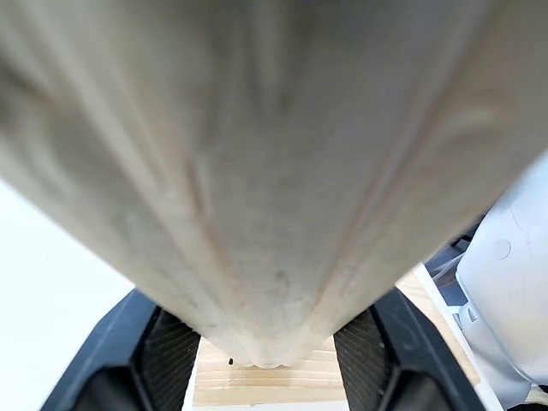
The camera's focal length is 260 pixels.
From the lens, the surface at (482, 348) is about twenty-seven centimetres away.
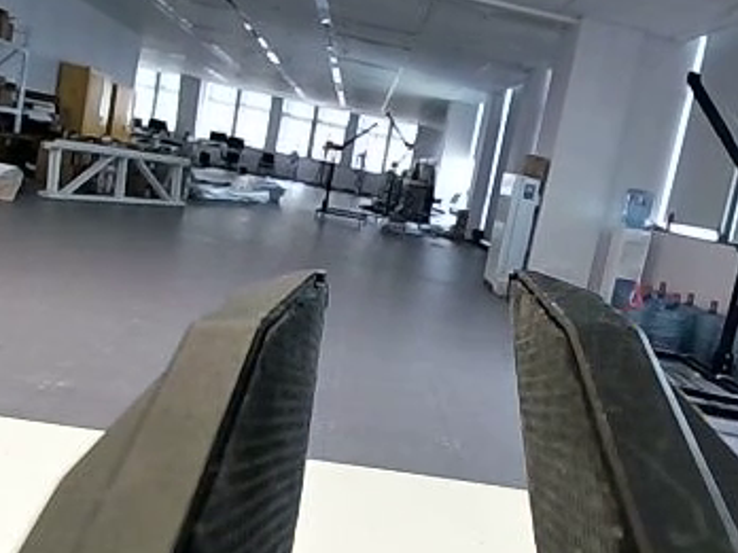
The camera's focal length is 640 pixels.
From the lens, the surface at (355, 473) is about fifty-five centimetres away.
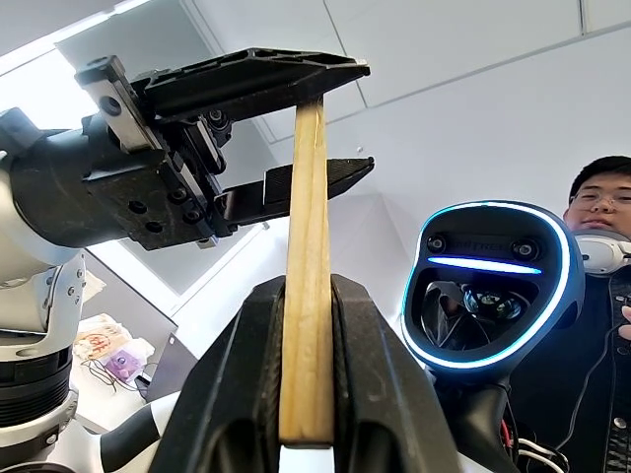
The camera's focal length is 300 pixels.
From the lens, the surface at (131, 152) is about twelve centimetres away.
